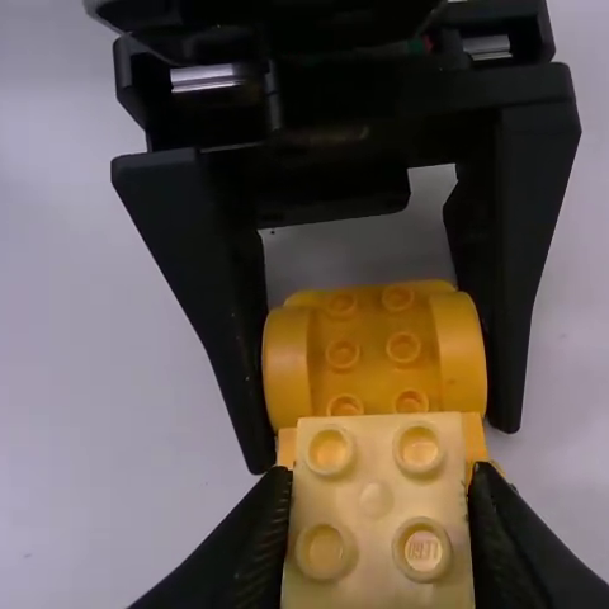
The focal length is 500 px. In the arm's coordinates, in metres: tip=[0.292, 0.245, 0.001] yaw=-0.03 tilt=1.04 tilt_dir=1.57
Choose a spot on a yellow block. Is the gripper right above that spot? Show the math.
Yellow block: at (397, 348)
Going straight down, the gripper lands at: (379, 492)
Offset right in the picture ≈ 0.004 m
Offset up in the picture ≈ 0.039 m
Picture right, in the arm's axes = (cos(yaw), sin(yaw)) = (cos(-0.03), sin(-0.03)) = (1.000, -0.030)
Picture up, in the arm's axes = (-sin(yaw), cos(yaw)) = (0.030, 1.000)
Move = offset right · picture right + offset up · picture up = 0.004 · (1.000, -0.030) + 0.039 · (0.030, 1.000) = (0.005, 0.039) m
Target = tip + move = (0.292, 0.245) + (0.005, 0.039) = (0.297, 0.284) m
Distance to move = √(0.005² + 0.039²) = 0.039 m
Lined up (within 0.02 m)? 0.039 ≥ 0.02, so no
